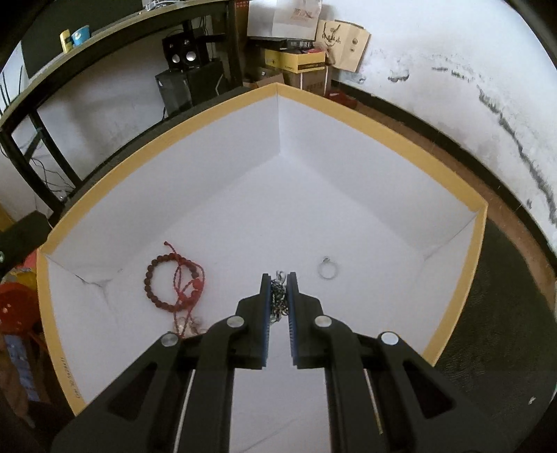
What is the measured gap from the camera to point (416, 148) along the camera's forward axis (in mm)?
131

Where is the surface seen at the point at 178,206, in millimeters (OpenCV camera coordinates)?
(-112, -24, 216)

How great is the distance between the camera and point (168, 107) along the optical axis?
93.2 centimetres

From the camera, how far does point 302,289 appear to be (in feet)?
0.616

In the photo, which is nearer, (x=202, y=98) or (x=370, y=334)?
(x=370, y=334)

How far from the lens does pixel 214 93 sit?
826mm

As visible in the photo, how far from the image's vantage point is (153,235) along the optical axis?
21.1cm

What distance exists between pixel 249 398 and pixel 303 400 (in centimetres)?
4.6

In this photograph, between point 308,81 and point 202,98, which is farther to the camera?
point 308,81

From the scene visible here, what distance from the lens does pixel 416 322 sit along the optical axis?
4.42 inches

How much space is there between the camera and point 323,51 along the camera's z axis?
34.12 inches

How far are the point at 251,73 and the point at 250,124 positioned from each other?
117.0 centimetres

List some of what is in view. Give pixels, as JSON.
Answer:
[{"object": "dark-beaded bracelet", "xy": [164, 282]}]

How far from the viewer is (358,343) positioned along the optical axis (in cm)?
6.6

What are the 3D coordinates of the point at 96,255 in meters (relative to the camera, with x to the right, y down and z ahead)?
(-0.191, 0.028, 0.161)

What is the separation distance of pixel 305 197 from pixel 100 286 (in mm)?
269

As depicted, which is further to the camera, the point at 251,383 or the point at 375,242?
the point at 375,242

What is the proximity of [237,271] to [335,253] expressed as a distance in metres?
0.096
